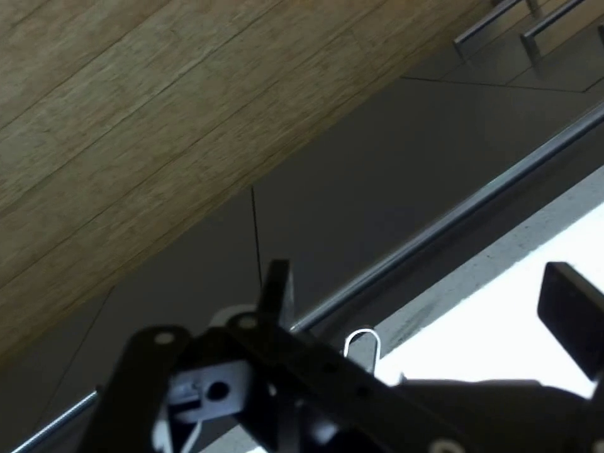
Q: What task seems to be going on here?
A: The gripper is near a counter and cabinets in what looks like a kitchen, but the exact task isn't clear.
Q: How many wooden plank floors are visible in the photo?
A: There is one wooden plank floor.
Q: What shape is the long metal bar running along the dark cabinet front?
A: It is a long, straight, thin rod.
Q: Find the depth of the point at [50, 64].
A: Around 102.1 cm.
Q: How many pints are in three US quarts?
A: Six pints
